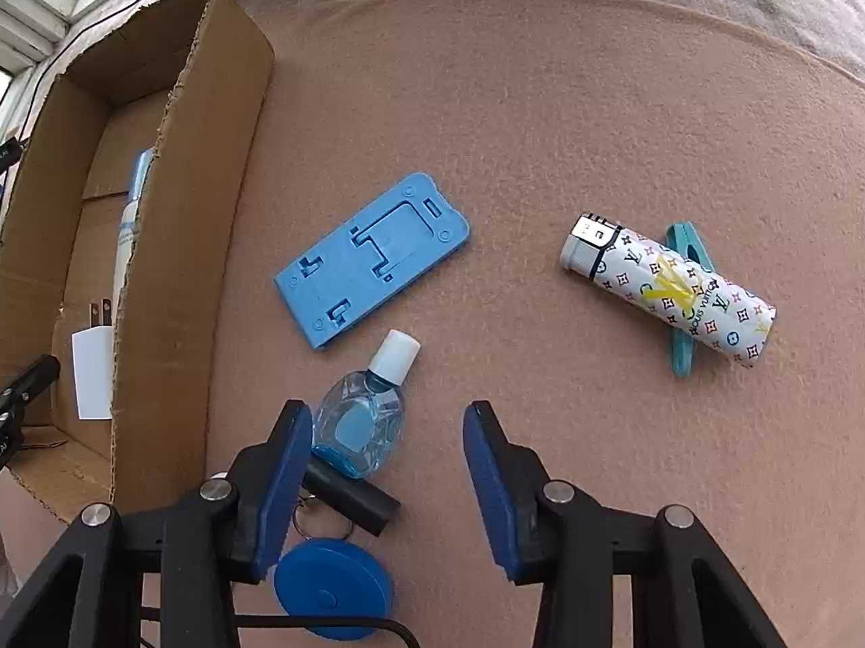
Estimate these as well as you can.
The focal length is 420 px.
Could you estimate how far the blue phone stand at pixel column 371, row 260 is from the camera, in cm? Leave out the unit.
Answer: 16.3
In this picture, how far from the camera is the blue disc at pixel column 332, row 587, in cm? Leave out the unit.
Answer: 13.8
How long does the blue phone stand at pixel column 371, row 260 measure from end to end, in cm? Leave out the unit.
Answer: 7.7
How far is it from the black stick at pixel column 351, row 497 over to the blue disc at pixel column 332, row 587, in cm? Leave out the unit.
Answer: 4.2
Which is nearer to the camera, would you say: the black stick at pixel column 351, row 497 or the patterned lighter at pixel column 667, row 291?
Answer: patterned lighter
